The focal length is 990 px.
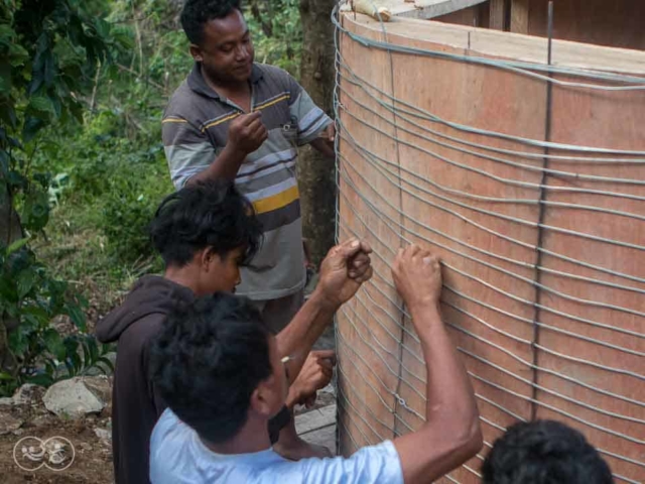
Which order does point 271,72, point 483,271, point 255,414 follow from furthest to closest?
1. point 271,72
2. point 483,271
3. point 255,414

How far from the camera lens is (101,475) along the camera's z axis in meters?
3.77

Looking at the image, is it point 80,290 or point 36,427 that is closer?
point 36,427

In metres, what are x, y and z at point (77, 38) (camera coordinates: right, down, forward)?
(-0.99, -0.82, 4.00)

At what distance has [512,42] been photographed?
2078mm

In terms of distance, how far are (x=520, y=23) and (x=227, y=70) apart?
991 mm

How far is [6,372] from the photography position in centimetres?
434

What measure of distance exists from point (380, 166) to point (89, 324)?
384cm

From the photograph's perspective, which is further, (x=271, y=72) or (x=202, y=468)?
(x=271, y=72)

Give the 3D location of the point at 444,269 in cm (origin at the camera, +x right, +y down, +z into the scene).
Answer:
(28, 6, 222)

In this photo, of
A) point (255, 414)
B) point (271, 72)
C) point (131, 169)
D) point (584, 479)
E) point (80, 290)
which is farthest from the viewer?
point (131, 169)

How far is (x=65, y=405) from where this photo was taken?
4.15 meters

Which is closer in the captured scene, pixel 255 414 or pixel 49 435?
pixel 255 414

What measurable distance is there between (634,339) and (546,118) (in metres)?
0.48

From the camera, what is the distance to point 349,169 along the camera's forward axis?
271cm

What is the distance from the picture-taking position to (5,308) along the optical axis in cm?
394

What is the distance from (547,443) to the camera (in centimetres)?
152

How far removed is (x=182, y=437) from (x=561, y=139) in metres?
0.93

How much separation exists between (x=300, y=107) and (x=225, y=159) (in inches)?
22.3

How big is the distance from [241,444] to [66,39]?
9.32 ft

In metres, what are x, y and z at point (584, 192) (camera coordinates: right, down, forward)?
(0.51, -0.10, 1.91)

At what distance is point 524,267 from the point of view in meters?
2.04

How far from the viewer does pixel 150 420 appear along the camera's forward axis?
2219 millimetres
